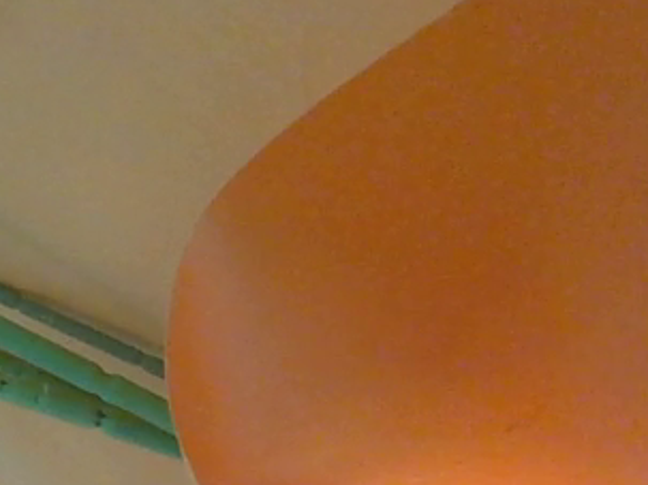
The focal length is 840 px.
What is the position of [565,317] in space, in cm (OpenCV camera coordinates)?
(3.5, 1.1, 12.3)

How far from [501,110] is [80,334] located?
0.286 feet

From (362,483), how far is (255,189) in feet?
0.181

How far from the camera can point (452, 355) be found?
13.0 cm

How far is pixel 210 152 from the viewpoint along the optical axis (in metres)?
0.124

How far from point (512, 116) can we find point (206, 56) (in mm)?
41

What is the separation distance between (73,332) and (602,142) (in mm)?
97

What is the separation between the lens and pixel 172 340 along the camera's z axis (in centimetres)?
14.0

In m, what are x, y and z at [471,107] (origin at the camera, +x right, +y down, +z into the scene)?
(0.019, -0.017, 0.110)

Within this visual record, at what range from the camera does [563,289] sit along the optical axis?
0.121 metres

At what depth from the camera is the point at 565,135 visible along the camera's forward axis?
0.109 metres

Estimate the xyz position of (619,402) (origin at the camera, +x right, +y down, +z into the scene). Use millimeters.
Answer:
(45, 25, 129)

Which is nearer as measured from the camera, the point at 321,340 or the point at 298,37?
the point at 298,37

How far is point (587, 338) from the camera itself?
12.4 cm

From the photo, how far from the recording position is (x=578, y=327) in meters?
0.123

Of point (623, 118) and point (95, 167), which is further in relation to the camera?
point (95, 167)

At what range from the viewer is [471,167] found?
0.375 ft

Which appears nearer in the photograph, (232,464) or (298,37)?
(298,37)

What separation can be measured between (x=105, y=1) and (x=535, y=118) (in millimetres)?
59

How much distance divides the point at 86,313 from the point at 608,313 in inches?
3.47

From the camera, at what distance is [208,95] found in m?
0.119
